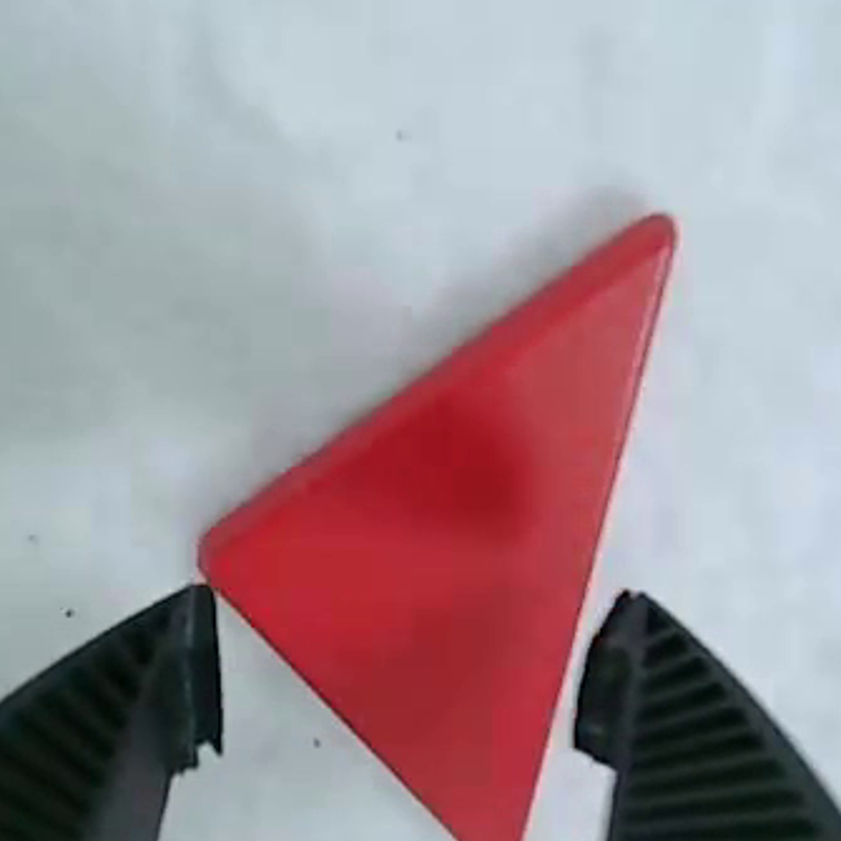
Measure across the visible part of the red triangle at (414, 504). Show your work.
Physical size: about 4.0 cm
Edge pixels: (287, 472), (593, 551)
Size in the image = sqrt((593 - 287)^2 + (551 - 472)^2) = 316 px
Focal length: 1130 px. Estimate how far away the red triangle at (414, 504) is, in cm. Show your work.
Distance = focal length * physical size / size in the image = 1130 * 4.0 / 316 = 14.3 cm
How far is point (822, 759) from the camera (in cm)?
16.1
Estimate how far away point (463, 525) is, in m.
0.142
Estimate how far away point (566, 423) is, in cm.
13.5
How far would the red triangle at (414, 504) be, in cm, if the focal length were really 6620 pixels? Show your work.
Distance = focal length * physical size / size in the image = 6620 * 4.0 / 316 = 83.8 cm
